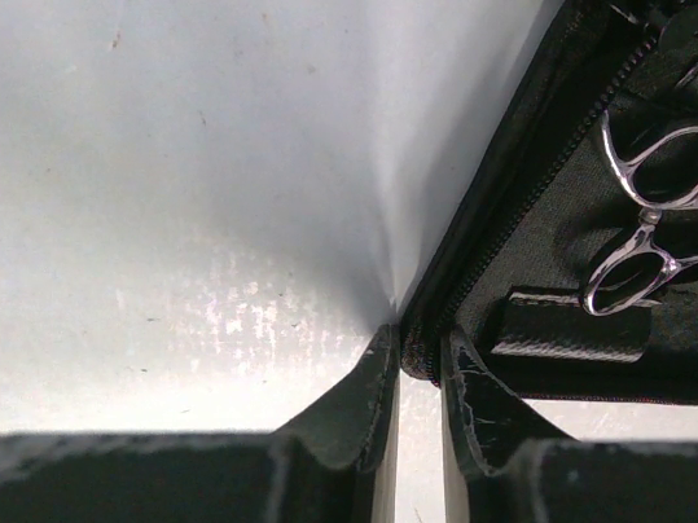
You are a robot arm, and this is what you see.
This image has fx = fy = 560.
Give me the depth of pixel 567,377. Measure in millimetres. 164 mm.
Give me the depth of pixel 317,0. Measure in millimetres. 96 mm.
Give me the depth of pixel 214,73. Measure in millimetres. 100 mm.
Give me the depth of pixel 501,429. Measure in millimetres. 76 mm.
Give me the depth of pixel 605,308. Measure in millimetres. 142 mm.
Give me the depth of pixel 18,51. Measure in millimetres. 93 mm.
